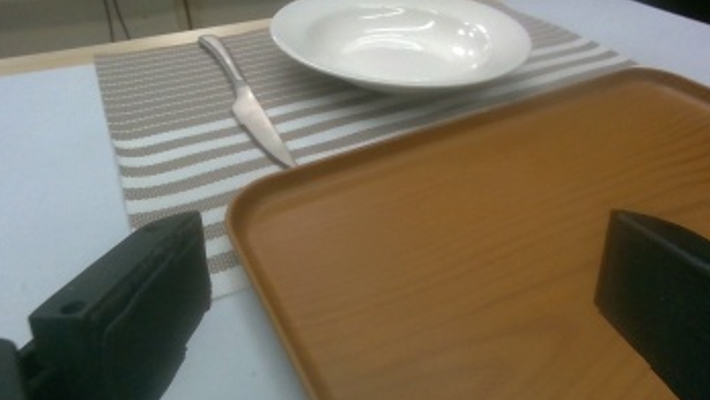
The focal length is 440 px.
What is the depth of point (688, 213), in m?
0.25
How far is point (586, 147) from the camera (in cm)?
29.4
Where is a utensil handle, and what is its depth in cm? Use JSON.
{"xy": [211, 43], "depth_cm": 40.1}
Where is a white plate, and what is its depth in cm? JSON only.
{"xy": [396, 39], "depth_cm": 40.8}
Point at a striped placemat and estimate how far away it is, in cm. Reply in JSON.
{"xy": [188, 158], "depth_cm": 27.5}
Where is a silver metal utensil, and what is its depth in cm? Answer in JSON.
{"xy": [249, 113], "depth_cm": 31.5}
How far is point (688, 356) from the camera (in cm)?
7.2
